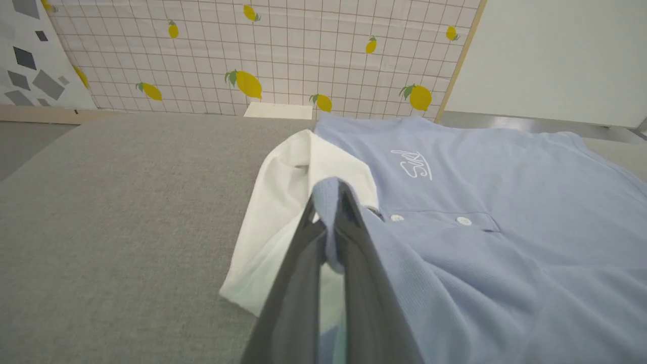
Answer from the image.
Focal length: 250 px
Order the spot at pixel (205, 283) and the spot at pixel (196, 230) by distance to the camera: which is closest?
(a) the spot at pixel (205, 283) (b) the spot at pixel (196, 230)
(a) the spot at pixel (205, 283)

Which object lies further away from the lens, the spot at pixel (78, 121) or the spot at pixel (113, 159)?
(a) the spot at pixel (113, 159) (b) the spot at pixel (78, 121)
(b) the spot at pixel (78, 121)

Any idea how far the spot at pixel (78, 121) is from the spot at pixel (113, 159)?
(a) 399 mm (b) 625 mm (c) 1533 mm (d) 978 mm
(d) 978 mm

Give me the range from the camera to the spot at pixel (578, 171).
(a) 312 mm (b) 170 mm
(a) 312 mm

Which is the more faraway one, the spot at pixel (576, 234) or the spot at pixel (396, 89)?
(a) the spot at pixel (396, 89) (b) the spot at pixel (576, 234)
(a) the spot at pixel (396, 89)

